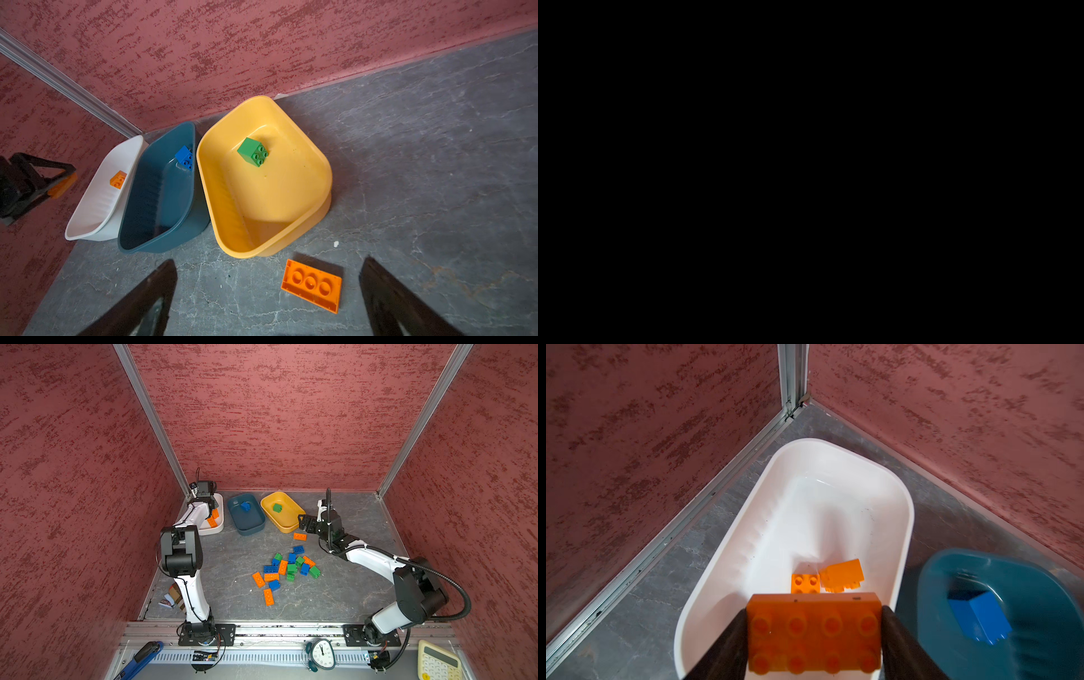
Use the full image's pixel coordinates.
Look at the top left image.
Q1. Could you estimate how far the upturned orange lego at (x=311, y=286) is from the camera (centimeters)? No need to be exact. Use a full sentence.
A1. The z-distance from the camera to the upturned orange lego at (x=311, y=286) is 22 cm.

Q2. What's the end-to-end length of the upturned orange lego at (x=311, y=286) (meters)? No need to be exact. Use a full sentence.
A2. The span of the upturned orange lego at (x=311, y=286) along its longest direction is 0.07 m.

